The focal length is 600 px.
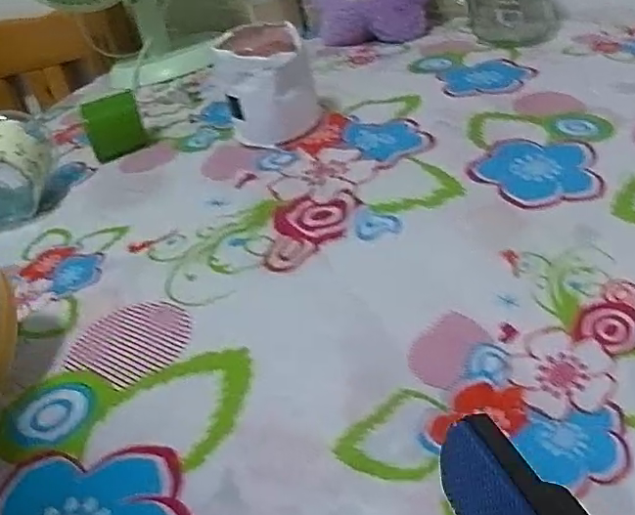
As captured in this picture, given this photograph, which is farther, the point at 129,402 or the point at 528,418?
the point at 129,402

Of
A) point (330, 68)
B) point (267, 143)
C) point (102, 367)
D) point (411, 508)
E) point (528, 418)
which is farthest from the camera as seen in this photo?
point (330, 68)

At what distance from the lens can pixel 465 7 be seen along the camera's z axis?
0.659m

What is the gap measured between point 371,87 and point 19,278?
322mm

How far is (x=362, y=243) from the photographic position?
0.296m

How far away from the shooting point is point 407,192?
1.083ft

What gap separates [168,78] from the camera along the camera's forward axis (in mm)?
680

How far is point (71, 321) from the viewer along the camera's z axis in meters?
0.282

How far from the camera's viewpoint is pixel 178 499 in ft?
0.599

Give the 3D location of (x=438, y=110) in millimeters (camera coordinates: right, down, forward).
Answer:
(91, -104, 425)

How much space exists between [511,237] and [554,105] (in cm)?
17.4

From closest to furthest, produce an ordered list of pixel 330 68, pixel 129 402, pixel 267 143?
pixel 129 402 < pixel 267 143 < pixel 330 68

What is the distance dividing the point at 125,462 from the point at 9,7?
976 mm

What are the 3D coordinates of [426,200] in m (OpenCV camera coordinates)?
(0.058, -0.030, 0.317)

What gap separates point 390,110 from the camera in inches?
17.33

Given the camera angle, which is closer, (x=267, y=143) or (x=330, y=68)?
(x=267, y=143)

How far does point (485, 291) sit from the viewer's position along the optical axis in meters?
0.246

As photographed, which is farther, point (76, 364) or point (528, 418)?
point (76, 364)

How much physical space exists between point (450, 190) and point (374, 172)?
0.177 ft

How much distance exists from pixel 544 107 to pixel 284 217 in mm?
208

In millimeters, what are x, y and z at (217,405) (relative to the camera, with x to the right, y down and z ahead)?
(-36, 55, 218)

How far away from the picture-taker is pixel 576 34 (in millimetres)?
538

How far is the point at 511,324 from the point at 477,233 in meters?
0.067
